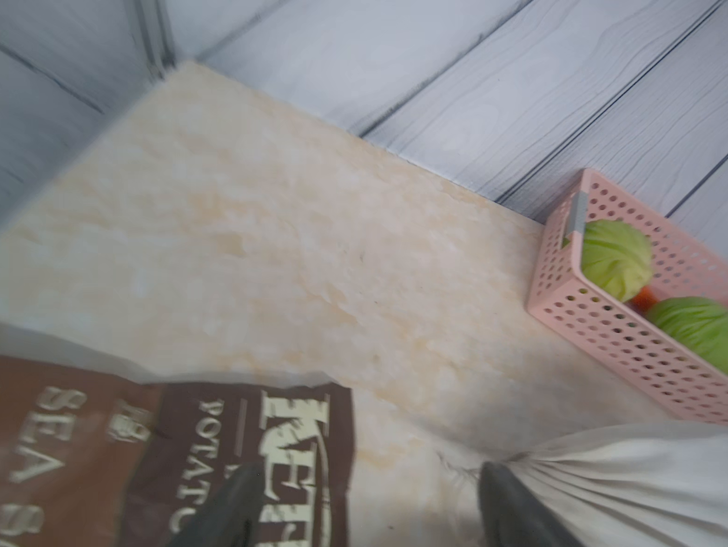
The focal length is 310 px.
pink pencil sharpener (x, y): pink pencil sharpener not visible
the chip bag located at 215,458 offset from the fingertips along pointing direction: 65 millimeters
